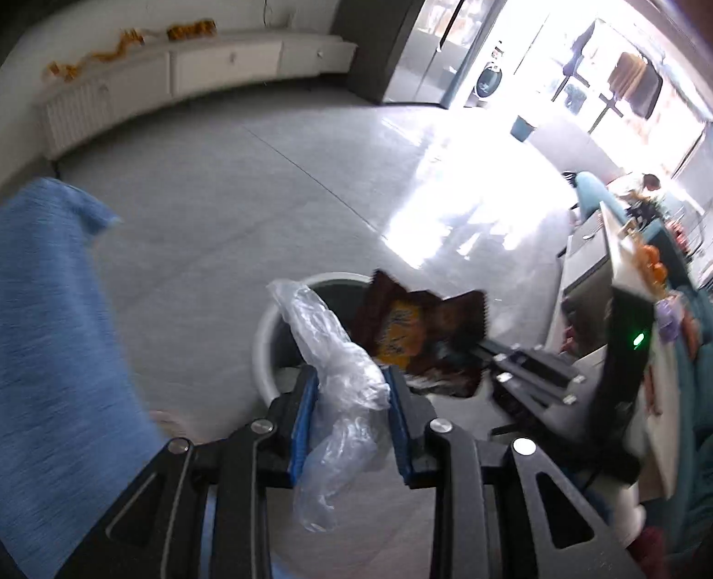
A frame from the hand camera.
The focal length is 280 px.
Between the spot at (227, 426) and the spot at (568, 338), the more distant from the lens is the spot at (568, 338).
The z-distance from the camera to the spot at (165, 281) is 0.583 m.
Along the camera's viewing axis, the spot at (537, 365) is 0.177 m out.
The depth of the spot at (508, 481) is 0.054 m.
